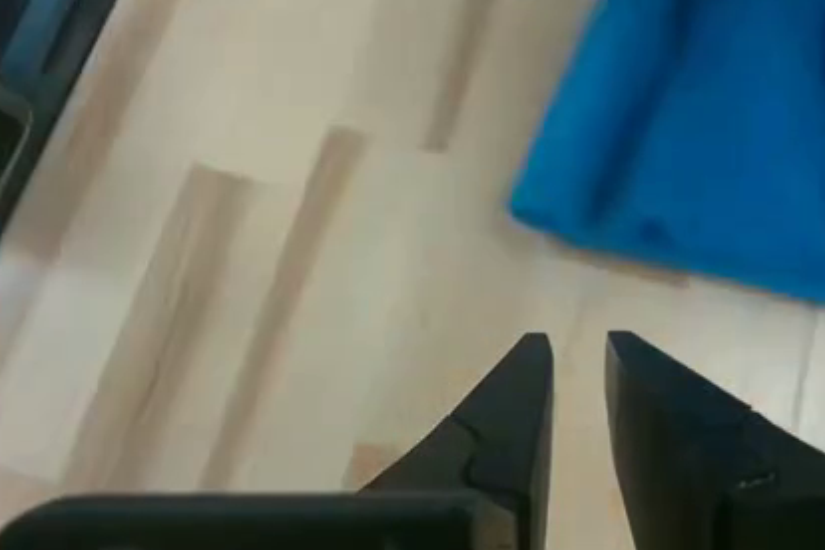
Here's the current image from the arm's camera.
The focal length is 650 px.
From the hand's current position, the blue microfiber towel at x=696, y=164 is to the right.
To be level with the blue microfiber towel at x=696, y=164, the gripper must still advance twelve centimetres.
